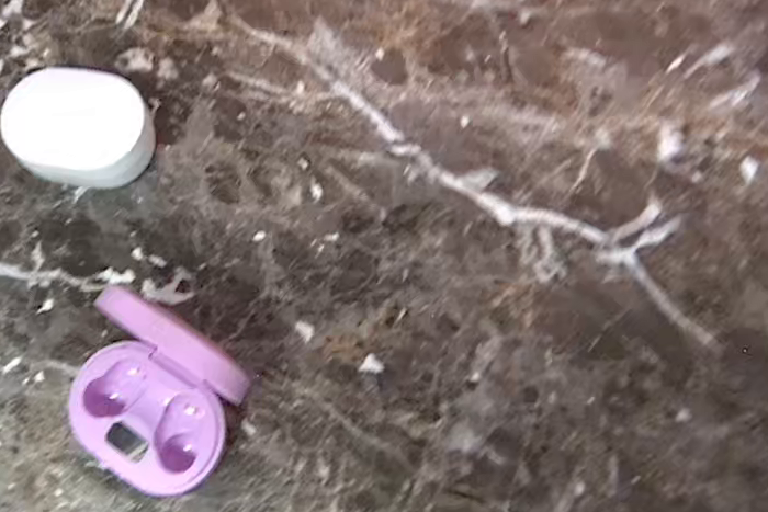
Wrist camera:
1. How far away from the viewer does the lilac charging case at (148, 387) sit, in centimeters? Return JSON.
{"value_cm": 26.5}
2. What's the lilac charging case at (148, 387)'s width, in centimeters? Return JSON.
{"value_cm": 5.7}
